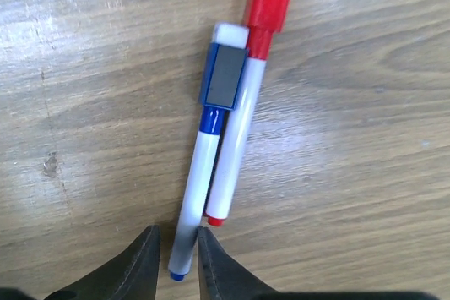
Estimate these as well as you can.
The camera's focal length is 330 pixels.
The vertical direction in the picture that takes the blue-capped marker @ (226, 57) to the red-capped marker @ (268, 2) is up.
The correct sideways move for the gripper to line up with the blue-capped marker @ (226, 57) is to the right.
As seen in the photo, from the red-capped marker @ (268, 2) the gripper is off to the left.
